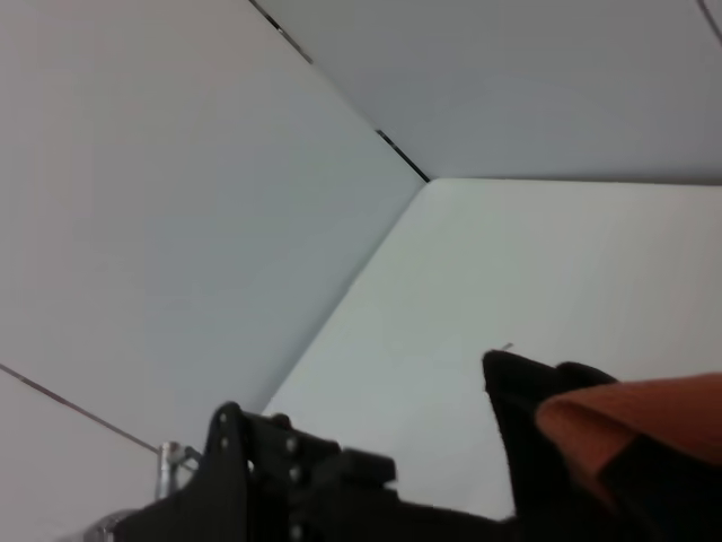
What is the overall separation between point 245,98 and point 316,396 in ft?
0.99

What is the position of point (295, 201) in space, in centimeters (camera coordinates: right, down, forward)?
(-7.8, -7.5, 72.2)

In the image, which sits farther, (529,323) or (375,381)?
(375,381)

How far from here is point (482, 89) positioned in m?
0.57

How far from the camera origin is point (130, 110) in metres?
0.62

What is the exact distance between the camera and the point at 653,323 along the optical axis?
1.495 feet

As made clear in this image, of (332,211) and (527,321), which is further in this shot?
(332,211)

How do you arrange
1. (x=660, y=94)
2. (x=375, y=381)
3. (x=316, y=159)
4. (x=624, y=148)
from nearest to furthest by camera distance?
(x=660, y=94) → (x=624, y=148) → (x=375, y=381) → (x=316, y=159)

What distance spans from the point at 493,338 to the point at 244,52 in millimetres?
361

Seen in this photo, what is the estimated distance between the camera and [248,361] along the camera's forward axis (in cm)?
72.3

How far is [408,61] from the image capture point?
1.962ft

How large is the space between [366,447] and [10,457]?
319 millimetres

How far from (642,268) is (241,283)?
39.0 cm

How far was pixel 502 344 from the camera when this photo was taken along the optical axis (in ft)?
1.78

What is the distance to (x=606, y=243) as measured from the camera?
53.3cm

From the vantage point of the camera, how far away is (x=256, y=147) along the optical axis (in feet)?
2.26

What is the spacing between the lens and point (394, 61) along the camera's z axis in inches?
24.09

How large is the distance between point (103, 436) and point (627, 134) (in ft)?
1.75

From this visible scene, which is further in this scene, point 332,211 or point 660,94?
point 332,211

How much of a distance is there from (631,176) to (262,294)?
37.7cm

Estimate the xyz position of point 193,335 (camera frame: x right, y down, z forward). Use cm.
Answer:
(-17.6, 6.3, 68.6)

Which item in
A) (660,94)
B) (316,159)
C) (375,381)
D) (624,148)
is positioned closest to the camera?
(660,94)

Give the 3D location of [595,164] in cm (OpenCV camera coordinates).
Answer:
(19.0, -9.1, 57.7)
